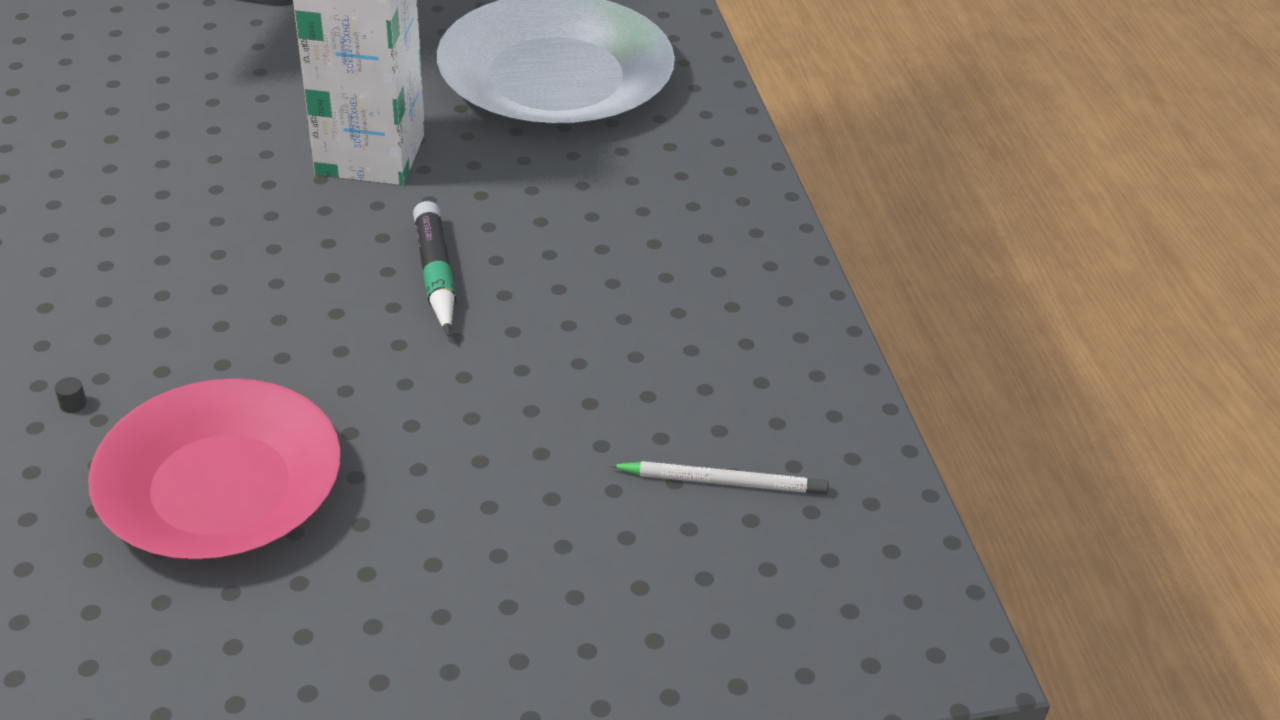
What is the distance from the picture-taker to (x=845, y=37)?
2.556 metres

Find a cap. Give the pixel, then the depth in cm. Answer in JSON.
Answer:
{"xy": [70, 395], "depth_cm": 96.4}

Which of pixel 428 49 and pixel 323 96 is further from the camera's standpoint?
pixel 428 49

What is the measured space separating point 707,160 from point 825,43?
1417 mm

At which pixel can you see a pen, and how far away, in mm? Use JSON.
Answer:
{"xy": [726, 477], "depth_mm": 946}

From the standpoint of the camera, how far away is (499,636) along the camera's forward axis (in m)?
0.864

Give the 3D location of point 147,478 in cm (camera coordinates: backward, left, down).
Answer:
(-93.0, 28.8, 6.9)

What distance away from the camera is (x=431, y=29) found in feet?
4.295

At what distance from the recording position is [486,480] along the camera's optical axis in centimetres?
94.7

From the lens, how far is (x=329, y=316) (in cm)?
104.7

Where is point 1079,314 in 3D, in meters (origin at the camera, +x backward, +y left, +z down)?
(-2.080, -0.575, -0.060)

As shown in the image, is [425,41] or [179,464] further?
[425,41]

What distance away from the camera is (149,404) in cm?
95.3

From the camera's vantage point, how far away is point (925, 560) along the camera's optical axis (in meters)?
0.915

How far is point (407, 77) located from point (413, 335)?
0.671 feet

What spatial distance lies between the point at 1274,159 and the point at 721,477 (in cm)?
170.7

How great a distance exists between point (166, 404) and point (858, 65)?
1.734 metres

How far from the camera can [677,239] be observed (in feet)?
3.677

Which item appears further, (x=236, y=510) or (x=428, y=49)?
(x=428, y=49)
